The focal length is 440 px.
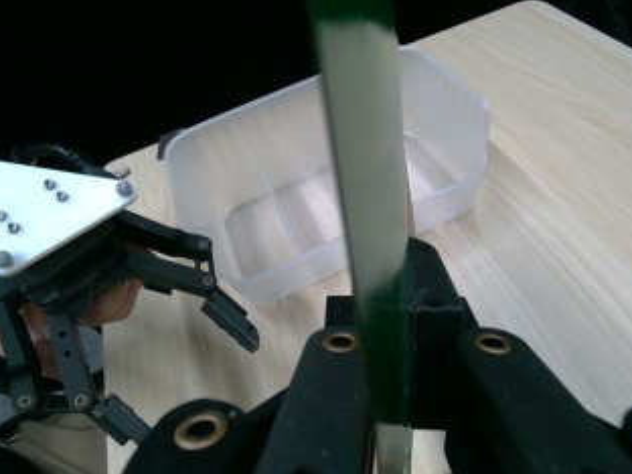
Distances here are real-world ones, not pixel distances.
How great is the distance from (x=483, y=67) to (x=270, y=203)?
29.5 cm

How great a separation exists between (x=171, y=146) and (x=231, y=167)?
0.062 meters

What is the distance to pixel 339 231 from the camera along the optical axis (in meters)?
0.392

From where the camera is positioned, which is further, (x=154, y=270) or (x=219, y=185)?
(x=219, y=185)

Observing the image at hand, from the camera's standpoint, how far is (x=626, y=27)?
4.161 ft

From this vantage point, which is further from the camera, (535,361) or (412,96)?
(412,96)

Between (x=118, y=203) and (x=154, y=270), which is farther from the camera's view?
(x=154, y=270)

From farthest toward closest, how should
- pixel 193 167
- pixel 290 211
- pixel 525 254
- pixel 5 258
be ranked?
pixel 290 211, pixel 193 167, pixel 525 254, pixel 5 258

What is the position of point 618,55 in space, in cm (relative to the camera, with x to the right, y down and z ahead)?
(33.2, -19.9, 45.8)

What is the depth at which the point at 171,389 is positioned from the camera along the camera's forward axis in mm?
336

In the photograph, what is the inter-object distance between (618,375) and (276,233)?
283 millimetres

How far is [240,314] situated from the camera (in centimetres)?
25.3

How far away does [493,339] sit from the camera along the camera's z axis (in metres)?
0.070

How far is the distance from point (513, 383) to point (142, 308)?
0.377 m

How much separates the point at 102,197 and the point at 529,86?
1.442ft

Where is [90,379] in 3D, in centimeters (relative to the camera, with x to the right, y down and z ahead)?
(-10.9, 6.9, 22.1)

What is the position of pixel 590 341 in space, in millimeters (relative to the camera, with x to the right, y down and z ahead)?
(184, 70, 282)

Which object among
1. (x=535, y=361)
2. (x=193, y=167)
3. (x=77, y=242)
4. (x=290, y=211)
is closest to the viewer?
(x=535, y=361)

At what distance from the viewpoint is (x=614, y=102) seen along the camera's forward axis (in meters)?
0.416

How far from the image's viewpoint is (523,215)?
0.357m

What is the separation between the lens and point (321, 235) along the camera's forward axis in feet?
1.294

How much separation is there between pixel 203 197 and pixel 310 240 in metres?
0.102

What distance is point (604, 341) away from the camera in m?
0.280
